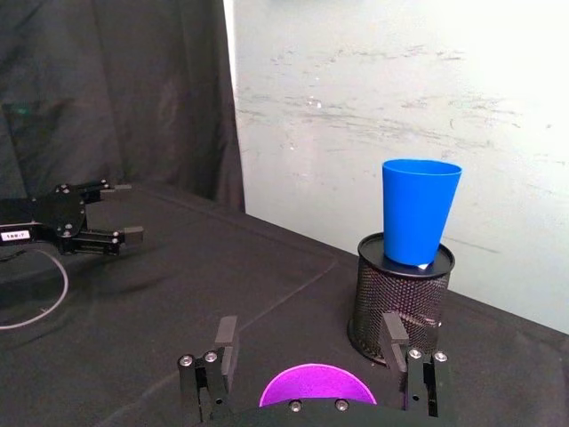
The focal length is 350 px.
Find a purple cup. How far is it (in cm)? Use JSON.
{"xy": [313, 380], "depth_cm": 21.3}
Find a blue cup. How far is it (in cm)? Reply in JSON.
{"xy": [420, 187], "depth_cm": 26.9}
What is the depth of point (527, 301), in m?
0.629
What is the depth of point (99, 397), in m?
0.285
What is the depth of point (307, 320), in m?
0.380
